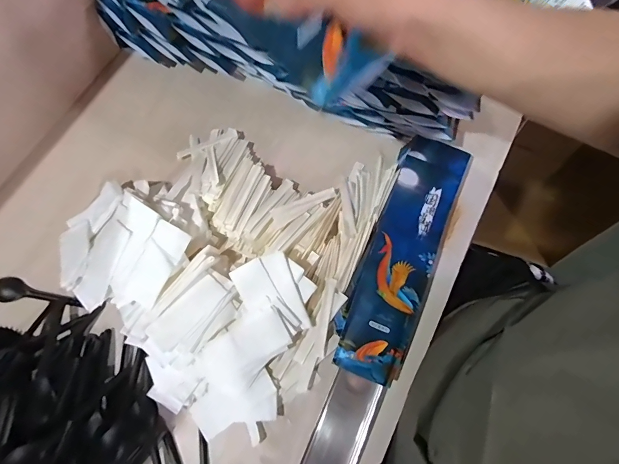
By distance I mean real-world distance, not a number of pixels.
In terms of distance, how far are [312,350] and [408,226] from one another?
0.189 m

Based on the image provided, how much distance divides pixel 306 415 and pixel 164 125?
0.460 m

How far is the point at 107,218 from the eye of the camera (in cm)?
47.1

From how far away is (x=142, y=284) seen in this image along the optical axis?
0.423m

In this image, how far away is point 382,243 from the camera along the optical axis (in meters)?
0.437

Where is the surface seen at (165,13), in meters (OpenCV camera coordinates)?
(-0.191, -0.290, 0.480)

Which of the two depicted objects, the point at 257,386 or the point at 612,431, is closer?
the point at 612,431

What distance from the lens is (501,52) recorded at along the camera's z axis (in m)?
0.263

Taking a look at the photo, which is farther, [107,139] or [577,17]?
[107,139]

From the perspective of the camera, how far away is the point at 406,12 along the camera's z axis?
25.5cm

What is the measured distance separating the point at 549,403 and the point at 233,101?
53.5 centimetres

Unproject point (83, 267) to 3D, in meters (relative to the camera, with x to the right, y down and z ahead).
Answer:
(-0.285, 0.045, 0.457)

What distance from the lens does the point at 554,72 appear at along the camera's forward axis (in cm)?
26.5

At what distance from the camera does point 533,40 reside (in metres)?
0.259

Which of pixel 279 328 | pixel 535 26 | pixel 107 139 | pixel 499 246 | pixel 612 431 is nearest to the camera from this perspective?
pixel 612 431

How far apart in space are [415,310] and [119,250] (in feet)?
1.171

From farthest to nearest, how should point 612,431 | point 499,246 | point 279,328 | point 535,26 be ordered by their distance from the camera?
1. point 499,246
2. point 279,328
3. point 535,26
4. point 612,431

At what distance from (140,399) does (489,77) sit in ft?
1.571

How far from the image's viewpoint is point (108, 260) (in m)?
0.449

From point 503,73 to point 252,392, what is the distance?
39.8 centimetres

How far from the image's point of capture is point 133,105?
56.5 centimetres

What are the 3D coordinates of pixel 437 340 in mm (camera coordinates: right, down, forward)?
(155, 131, 438)

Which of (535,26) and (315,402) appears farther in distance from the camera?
(315,402)
